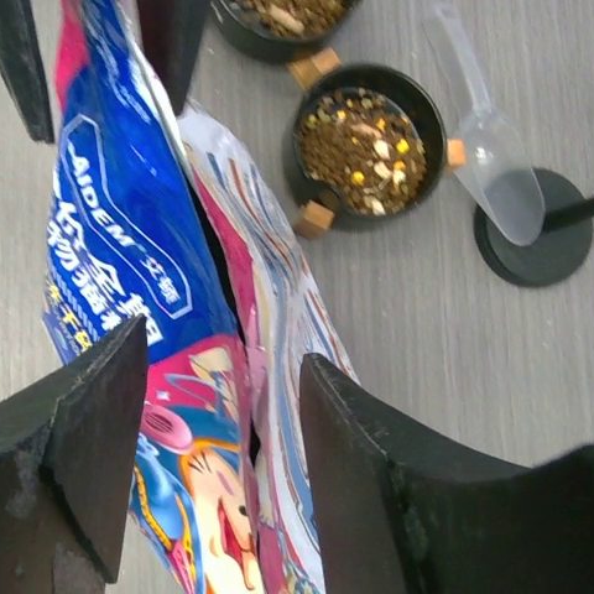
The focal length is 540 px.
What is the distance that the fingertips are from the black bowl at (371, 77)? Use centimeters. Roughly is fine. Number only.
37
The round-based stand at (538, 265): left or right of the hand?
right
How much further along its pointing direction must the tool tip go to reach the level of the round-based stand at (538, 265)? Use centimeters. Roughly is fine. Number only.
24
